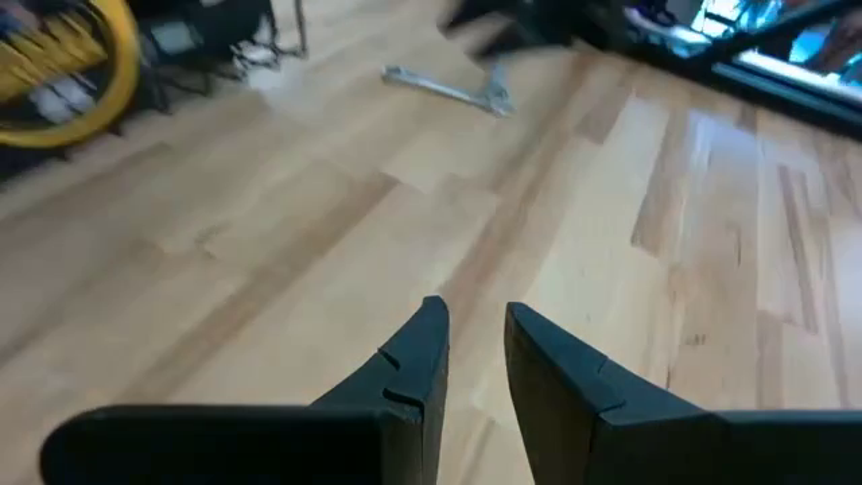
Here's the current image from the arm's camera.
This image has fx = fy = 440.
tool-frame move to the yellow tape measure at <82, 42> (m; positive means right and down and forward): [-0.143, -0.072, 0.082]
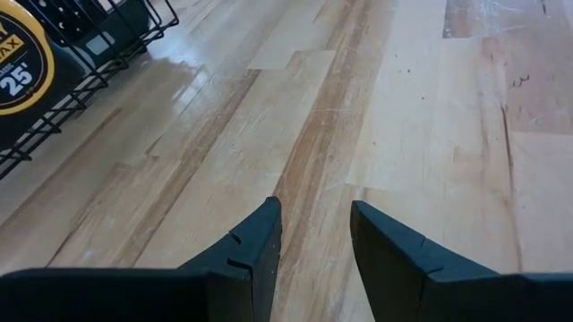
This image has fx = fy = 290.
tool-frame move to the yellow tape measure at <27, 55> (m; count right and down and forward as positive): [-0.171, -0.058, 0.091]
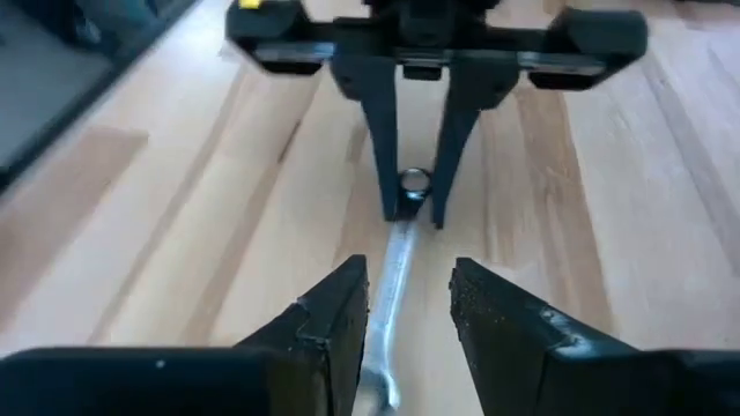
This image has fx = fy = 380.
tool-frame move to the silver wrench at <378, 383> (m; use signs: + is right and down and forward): [-0.009, 0.062, 0.020]
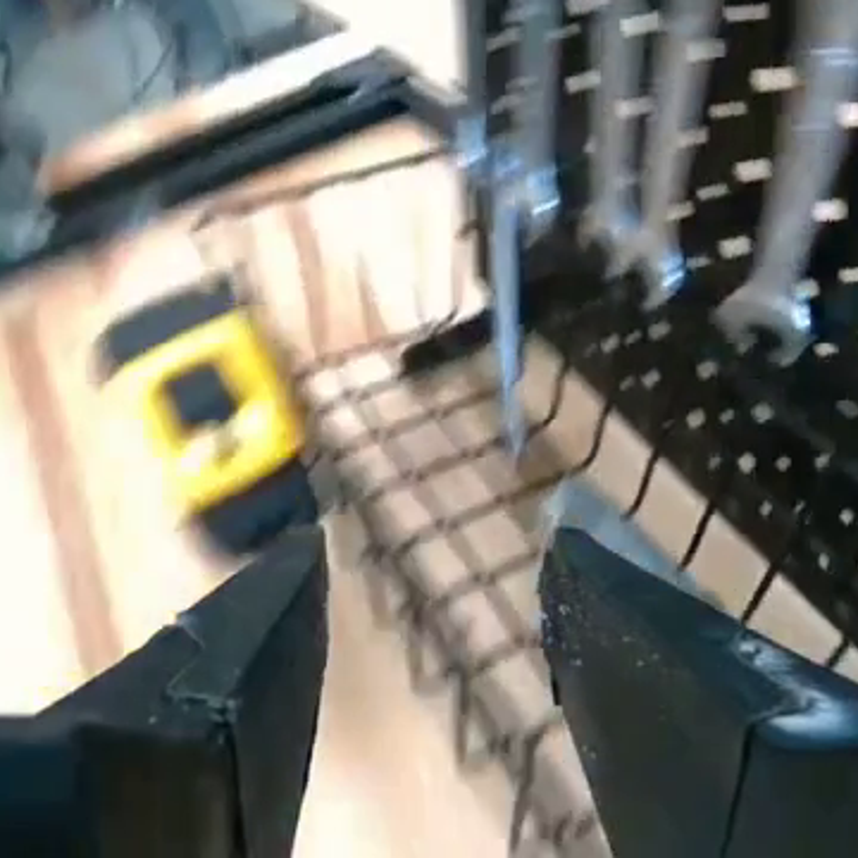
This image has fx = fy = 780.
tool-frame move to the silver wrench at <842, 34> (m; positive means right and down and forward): [0.095, -0.079, 0.093]
